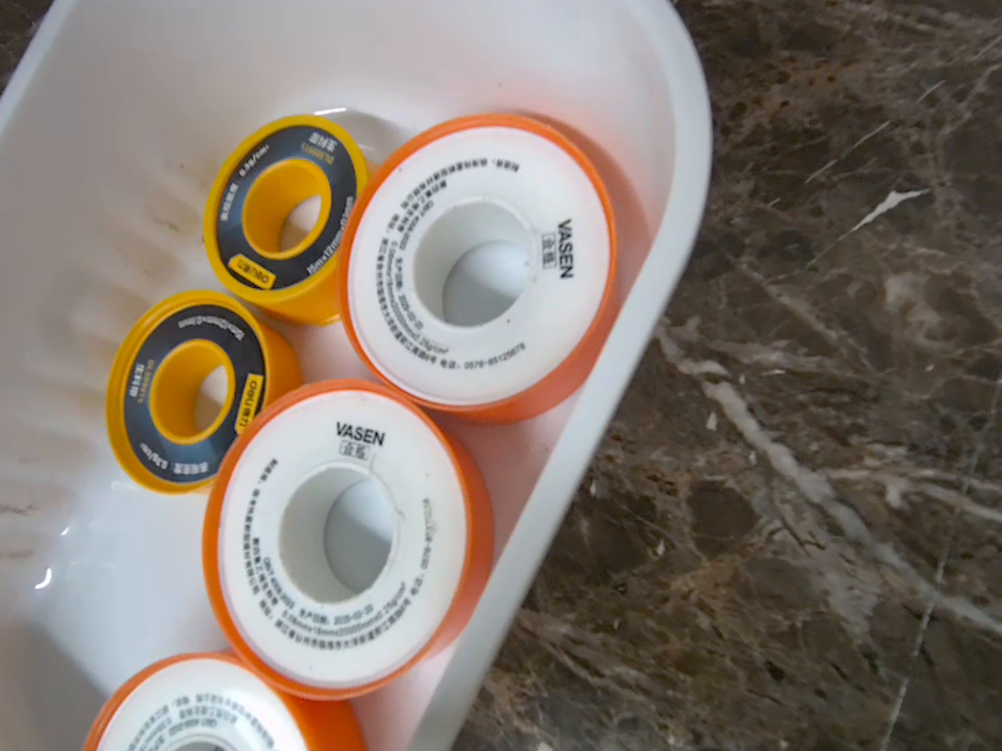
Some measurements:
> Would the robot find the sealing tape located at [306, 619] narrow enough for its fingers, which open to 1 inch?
No.
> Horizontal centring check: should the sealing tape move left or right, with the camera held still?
Right.
